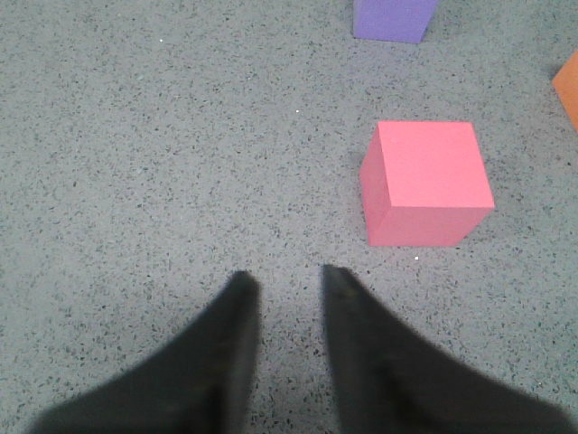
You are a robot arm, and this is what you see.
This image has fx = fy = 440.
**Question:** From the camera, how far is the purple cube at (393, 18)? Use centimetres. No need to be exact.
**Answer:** Looks like 38 cm.

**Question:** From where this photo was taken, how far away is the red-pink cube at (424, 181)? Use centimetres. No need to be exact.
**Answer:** About 26 cm.

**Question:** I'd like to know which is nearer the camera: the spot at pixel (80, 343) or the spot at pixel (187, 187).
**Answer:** Pretty sure it's the spot at pixel (80, 343).

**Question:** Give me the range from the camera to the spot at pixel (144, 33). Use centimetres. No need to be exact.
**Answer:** Looks like 38 cm.

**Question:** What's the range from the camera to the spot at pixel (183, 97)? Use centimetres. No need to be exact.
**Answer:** It's about 35 cm away.

